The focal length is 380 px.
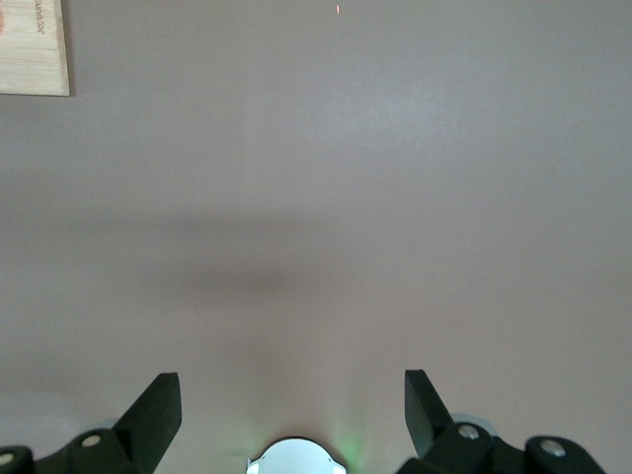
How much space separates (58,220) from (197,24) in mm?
394

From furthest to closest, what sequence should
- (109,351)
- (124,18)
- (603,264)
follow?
(109,351)
(603,264)
(124,18)

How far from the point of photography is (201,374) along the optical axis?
2.265ft

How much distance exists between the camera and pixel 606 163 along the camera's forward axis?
1.960 feet

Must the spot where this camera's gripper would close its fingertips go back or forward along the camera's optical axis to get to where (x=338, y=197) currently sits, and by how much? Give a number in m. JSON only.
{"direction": "forward", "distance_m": 0.455}

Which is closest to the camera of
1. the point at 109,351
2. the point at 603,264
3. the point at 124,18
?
the point at 124,18

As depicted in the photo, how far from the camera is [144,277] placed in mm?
655

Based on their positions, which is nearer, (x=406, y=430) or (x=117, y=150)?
(x=117, y=150)

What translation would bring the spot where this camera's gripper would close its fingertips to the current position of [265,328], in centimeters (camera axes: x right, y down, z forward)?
(-8.3, 9.7, 50.5)

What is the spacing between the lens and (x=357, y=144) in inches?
23.69

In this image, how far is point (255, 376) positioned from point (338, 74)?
53.1 cm

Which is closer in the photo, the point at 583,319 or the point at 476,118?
the point at 476,118

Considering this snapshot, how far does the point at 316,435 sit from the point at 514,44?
2.422 ft

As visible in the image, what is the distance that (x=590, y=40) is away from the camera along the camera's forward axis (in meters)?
0.56

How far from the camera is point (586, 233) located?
621 mm

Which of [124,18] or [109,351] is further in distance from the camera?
[109,351]

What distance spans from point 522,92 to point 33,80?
756 mm

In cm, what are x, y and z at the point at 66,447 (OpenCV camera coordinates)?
(-6.8, 5.7, 10.3)

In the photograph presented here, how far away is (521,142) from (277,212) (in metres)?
0.40

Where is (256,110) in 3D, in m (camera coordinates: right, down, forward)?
(-0.097, -0.200, 0.594)

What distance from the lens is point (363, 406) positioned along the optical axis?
69.7 cm

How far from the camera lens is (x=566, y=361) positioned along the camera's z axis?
0.67 meters

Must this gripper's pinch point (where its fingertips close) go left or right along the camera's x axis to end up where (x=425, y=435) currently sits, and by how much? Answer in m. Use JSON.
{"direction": "right", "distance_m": 0.045}

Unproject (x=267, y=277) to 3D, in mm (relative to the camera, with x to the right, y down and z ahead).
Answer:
(-87, 67, 650)

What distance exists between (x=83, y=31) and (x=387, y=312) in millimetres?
657

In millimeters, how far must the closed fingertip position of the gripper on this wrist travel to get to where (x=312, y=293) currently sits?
492

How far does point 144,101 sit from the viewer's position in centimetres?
59.6
